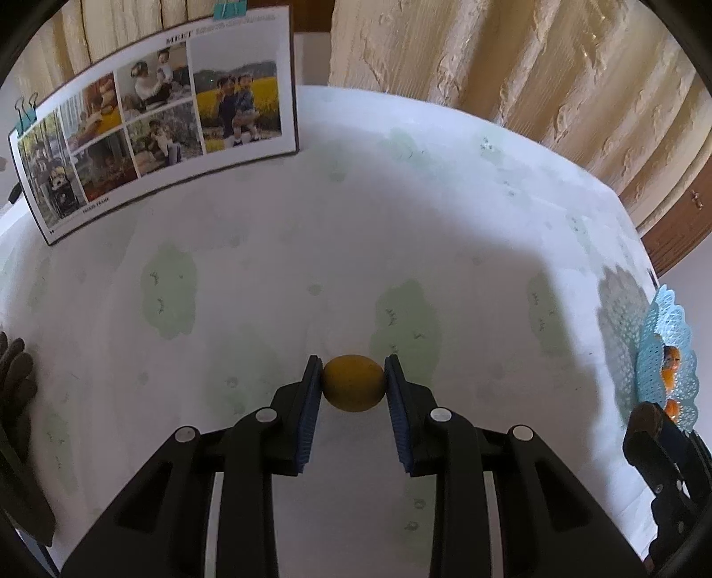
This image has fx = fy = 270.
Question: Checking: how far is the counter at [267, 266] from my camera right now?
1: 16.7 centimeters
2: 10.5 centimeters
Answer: 1

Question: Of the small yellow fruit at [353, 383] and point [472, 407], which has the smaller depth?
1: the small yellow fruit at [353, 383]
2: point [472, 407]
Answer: 1

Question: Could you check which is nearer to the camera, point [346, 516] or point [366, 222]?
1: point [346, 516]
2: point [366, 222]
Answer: 1

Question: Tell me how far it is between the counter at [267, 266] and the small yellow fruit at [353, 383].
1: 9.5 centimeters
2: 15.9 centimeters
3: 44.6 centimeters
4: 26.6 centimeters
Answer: 1

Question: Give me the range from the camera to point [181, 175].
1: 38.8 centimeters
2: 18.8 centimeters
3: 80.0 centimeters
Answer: 2

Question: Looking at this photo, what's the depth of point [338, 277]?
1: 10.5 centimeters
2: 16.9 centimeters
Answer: 2

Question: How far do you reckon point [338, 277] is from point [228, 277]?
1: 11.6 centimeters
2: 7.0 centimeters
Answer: 2

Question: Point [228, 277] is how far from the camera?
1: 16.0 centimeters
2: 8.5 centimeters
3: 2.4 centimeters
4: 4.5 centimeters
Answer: 1

